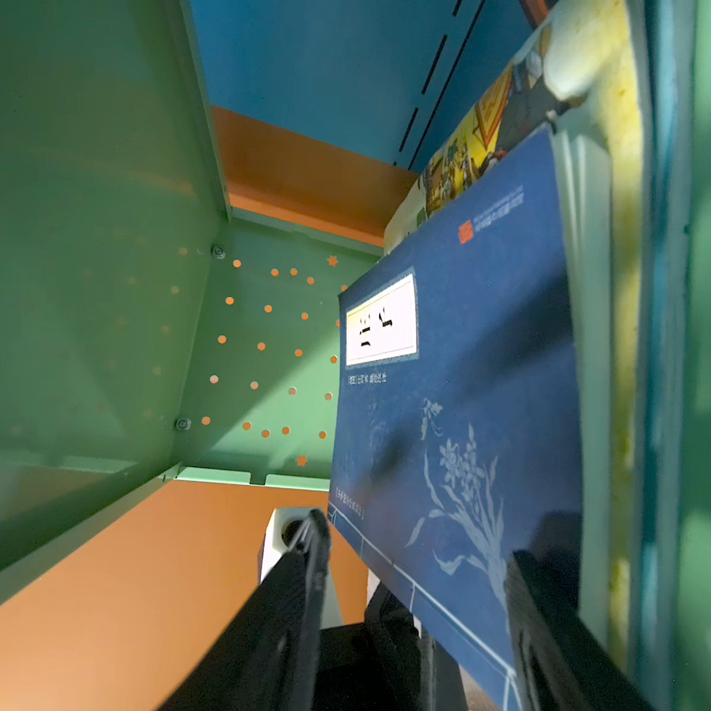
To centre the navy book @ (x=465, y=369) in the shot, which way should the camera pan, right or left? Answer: Right
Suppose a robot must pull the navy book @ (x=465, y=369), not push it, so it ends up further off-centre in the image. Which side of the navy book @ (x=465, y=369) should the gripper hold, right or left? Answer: Right
